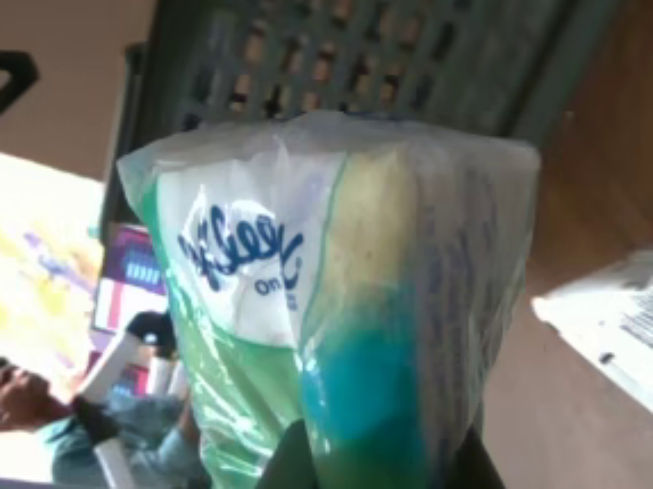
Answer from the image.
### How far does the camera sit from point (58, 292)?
About 2773 millimeters

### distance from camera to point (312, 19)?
About 452 millimeters

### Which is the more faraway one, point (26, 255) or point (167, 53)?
Point (26, 255)

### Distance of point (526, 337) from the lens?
About 470 millimeters

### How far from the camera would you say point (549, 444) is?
About 409 millimeters

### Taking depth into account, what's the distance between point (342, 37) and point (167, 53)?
About 108 millimeters

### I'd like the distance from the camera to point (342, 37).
About 461 millimeters

